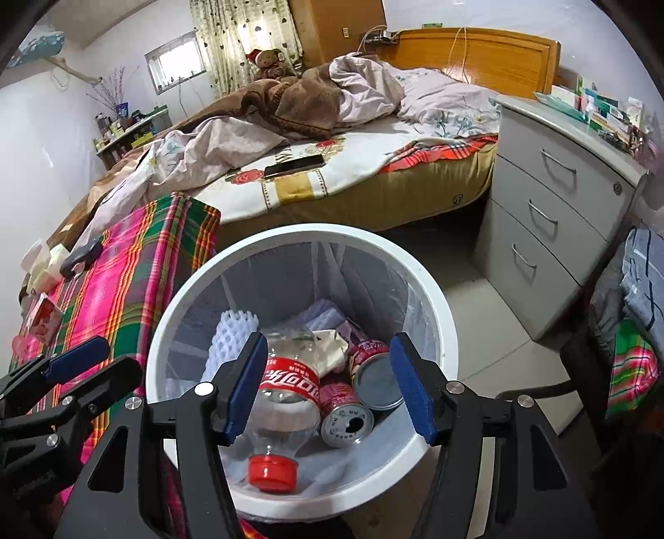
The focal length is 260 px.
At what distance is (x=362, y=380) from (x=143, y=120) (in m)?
2.615

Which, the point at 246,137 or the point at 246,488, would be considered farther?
the point at 246,137

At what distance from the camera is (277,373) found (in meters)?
0.166

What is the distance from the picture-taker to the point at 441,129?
2.002 feet

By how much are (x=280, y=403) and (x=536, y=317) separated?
733mm

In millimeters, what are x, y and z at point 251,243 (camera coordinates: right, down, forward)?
(-72, -32, 242)

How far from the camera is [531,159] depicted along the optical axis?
15.53 inches

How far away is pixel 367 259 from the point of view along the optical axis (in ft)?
0.747

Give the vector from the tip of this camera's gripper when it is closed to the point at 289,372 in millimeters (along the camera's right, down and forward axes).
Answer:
(-26, 31, 40)

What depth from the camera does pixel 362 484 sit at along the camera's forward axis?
10.0 cm

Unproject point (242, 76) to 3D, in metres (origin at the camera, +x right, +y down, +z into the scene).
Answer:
(-0.781, -1.881, 1.782)

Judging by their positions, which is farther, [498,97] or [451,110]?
[451,110]

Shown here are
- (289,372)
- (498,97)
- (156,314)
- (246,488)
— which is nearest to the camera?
(246,488)

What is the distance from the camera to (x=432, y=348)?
15.8 cm

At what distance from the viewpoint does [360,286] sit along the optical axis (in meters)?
0.257

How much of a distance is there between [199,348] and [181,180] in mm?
570

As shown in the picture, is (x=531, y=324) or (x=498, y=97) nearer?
(x=498, y=97)

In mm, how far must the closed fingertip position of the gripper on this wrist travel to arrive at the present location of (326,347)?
118

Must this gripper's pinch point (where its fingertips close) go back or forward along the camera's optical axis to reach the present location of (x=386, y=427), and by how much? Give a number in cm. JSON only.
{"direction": "forward", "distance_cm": 4.4}

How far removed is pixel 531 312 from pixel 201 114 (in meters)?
1.201

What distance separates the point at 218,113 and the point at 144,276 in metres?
0.672

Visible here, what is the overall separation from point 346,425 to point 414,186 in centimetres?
54.6

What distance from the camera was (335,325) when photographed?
10.38 inches

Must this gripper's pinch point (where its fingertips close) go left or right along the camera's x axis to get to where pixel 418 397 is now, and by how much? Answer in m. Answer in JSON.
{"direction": "right", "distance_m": 0.030}

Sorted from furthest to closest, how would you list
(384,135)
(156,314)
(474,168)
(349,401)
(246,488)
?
(384,135) > (474,168) > (156,314) > (349,401) > (246,488)

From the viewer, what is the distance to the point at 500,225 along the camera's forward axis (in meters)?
0.591

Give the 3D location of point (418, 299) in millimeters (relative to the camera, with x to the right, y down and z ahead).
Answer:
(70, 18, 183)
